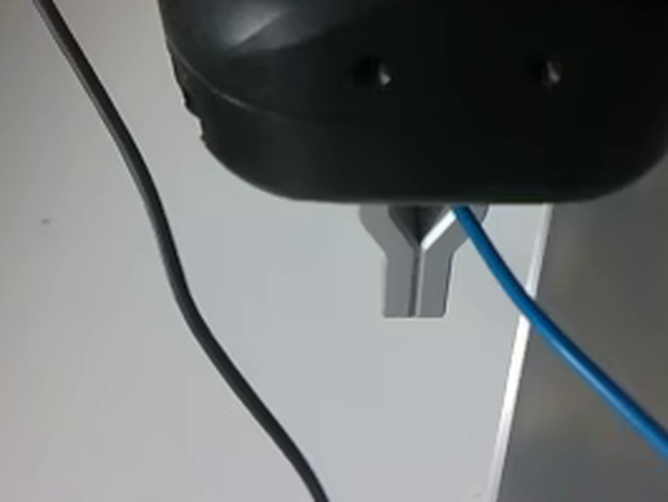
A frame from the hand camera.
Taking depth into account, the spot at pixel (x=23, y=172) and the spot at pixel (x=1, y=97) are 20.2 cm apart.
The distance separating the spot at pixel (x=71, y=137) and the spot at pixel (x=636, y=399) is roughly 116.0 cm.
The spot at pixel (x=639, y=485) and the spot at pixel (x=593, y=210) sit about 9.3 cm from each other.
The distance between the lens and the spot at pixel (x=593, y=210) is 26.1 cm.
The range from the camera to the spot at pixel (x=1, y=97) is 134.7 cm.
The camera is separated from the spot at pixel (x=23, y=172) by 123.1 cm.
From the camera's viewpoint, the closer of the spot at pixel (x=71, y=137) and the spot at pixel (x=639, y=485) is the spot at pixel (x=639, y=485).
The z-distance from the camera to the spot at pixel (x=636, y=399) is 22.5 cm.
